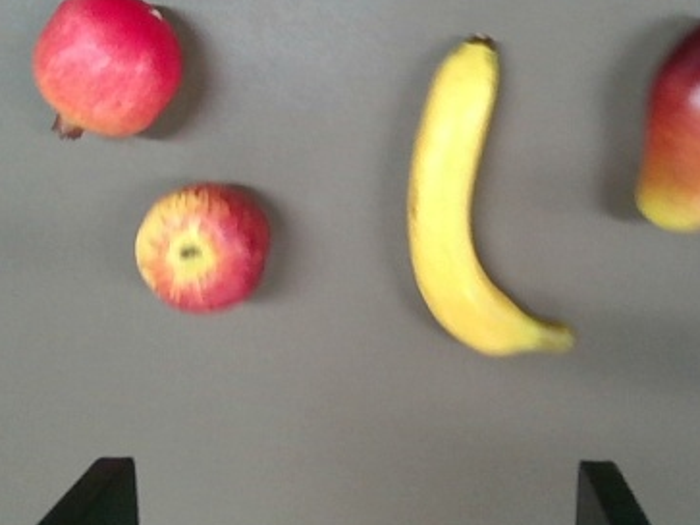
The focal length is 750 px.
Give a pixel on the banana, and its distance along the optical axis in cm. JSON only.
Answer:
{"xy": [459, 211], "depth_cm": 41.7}

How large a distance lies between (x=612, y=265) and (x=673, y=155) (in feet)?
0.288

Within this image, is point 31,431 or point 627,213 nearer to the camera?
point 627,213

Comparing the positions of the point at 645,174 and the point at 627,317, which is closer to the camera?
the point at 645,174

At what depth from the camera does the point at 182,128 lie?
46.3 cm

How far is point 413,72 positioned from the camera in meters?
0.438

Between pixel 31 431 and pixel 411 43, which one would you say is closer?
pixel 411 43

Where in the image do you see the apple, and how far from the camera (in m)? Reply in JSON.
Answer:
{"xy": [203, 246], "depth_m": 0.413}

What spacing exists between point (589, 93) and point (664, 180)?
0.072m

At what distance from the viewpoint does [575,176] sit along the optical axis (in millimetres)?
440

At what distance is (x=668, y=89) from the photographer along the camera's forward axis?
0.381m

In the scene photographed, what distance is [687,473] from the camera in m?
0.474

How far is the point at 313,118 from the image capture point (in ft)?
1.483

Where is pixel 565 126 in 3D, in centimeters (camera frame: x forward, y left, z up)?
(43.4, -12.9, 8.1)

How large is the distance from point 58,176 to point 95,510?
1.254 feet

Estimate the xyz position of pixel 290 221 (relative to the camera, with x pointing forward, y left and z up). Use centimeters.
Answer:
(46.8, 3.6, 2.6)

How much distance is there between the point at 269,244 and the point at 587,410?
227 mm

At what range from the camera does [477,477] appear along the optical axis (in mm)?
492

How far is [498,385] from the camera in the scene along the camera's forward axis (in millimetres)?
476
